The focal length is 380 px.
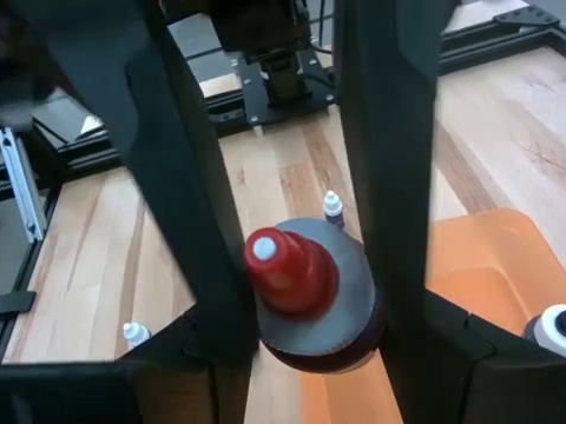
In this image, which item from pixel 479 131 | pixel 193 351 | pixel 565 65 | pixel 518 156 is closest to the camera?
pixel 193 351

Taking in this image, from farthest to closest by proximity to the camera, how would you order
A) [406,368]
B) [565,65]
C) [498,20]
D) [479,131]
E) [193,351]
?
[498,20] → [565,65] → [479,131] → [406,368] → [193,351]

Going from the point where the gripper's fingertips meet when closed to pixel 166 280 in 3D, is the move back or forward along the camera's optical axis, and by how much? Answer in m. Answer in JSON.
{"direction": "forward", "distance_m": 0.294}

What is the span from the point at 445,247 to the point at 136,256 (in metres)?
0.33

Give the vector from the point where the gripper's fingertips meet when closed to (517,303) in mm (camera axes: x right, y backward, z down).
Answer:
(182, -203, 55)

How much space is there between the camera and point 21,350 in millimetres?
382

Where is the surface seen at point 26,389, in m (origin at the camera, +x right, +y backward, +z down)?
(-0.024, -0.035, 0.017)

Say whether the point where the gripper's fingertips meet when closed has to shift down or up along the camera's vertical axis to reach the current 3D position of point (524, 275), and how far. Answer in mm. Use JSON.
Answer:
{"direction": "down", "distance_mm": 34}

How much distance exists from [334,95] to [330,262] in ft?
1.57

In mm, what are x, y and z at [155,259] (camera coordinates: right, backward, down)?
(-143, -425, 53)

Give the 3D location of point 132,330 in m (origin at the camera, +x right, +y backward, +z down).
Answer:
(-0.129, -0.324, 0.102)

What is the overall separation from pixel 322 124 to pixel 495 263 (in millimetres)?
281

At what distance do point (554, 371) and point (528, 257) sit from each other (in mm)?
344

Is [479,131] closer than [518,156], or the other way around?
[518,156]

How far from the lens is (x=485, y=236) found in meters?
0.36

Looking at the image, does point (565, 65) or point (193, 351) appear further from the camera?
point (565, 65)

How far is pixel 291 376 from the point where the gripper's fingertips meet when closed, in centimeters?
23.2

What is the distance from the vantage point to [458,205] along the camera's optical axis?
38.9 centimetres

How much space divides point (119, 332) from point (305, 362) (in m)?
0.35

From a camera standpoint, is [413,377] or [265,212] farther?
[265,212]

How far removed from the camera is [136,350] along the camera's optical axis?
0.06 meters

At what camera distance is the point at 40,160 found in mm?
522

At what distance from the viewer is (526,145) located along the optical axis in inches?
16.57

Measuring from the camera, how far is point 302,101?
1.735 feet

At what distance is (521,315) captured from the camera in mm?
306

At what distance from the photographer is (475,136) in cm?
44.7
